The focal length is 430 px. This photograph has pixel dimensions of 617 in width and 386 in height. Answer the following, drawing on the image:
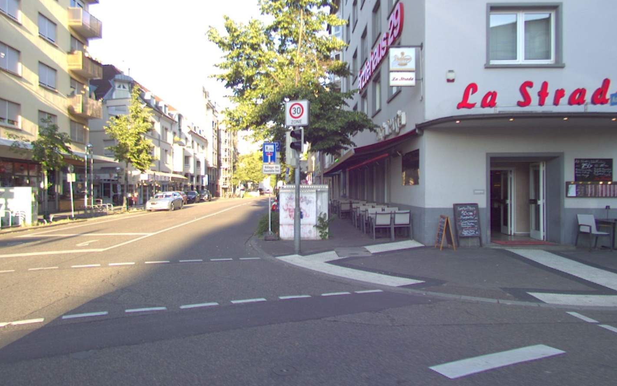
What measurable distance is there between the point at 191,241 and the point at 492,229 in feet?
28.6

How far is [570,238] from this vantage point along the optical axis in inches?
470

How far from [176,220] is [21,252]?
443 inches

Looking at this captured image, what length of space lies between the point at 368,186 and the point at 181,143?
40.9 metres

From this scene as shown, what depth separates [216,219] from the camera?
22.6m

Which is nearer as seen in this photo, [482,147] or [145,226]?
[482,147]

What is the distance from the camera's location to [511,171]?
14.2m

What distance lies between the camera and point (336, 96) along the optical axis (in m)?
14.4

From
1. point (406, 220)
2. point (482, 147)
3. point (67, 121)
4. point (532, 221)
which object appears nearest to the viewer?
point (482, 147)

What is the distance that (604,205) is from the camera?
1199 centimetres

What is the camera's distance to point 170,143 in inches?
2208

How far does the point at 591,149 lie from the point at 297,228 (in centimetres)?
825

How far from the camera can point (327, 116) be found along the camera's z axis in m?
15.5

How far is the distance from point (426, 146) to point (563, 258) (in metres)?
4.15

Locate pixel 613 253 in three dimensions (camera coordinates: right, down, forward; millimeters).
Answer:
(7552, 1455, 11221)

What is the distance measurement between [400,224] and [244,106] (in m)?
7.17

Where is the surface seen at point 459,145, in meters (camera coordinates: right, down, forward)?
(4.04, -1.25, 11.88)

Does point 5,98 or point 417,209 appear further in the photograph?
point 5,98

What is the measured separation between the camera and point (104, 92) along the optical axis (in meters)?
44.1

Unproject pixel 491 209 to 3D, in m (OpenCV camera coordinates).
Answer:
(4.86, 0.43, 11.82)

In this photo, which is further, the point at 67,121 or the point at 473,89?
the point at 67,121

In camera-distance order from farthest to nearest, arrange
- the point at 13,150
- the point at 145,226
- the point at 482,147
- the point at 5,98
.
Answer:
the point at 5,98, the point at 13,150, the point at 145,226, the point at 482,147

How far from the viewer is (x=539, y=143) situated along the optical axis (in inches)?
469
